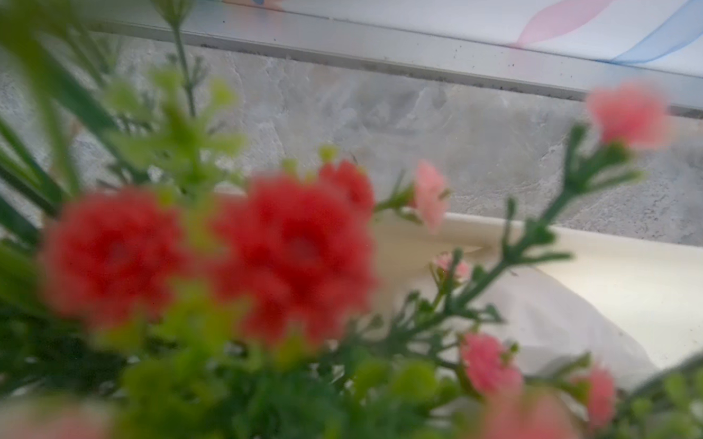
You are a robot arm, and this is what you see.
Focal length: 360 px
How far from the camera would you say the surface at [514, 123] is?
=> 20.7 centimeters
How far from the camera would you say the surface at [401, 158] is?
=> 20.2 centimeters
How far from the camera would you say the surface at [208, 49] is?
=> 21.8 centimeters
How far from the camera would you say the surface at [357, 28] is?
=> 22.7 centimeters
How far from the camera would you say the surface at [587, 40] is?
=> 21.8 centimeters
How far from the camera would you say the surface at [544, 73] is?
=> 21.9 centimeters
